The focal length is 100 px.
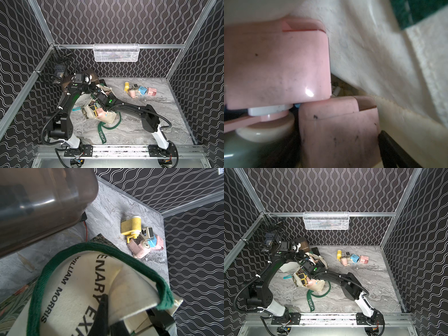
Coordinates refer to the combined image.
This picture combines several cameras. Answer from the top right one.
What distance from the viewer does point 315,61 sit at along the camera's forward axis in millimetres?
78

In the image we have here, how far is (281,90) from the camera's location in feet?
0.246

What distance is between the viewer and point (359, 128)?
85mm

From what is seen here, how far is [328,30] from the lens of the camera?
0.290 ft

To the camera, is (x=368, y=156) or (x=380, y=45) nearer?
(x=380, y=45)

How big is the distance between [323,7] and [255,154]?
0.386 feet

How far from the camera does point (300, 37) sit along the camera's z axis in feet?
0.249

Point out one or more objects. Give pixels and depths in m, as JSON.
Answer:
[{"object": "pink sharpener", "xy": [338, 132], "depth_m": 0.079}]

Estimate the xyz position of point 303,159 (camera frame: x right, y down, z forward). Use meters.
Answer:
(-0.026, 0.057, 0.080)

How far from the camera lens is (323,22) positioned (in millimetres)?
84

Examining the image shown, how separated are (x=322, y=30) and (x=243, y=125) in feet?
0.288

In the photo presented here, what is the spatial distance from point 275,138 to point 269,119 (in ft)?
0.049

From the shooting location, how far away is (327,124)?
3.07 inches

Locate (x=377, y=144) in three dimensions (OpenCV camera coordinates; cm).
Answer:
(3.9, 5.4, 9.0)

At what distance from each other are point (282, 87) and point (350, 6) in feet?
0.234

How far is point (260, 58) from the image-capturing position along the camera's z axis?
71 millimetres
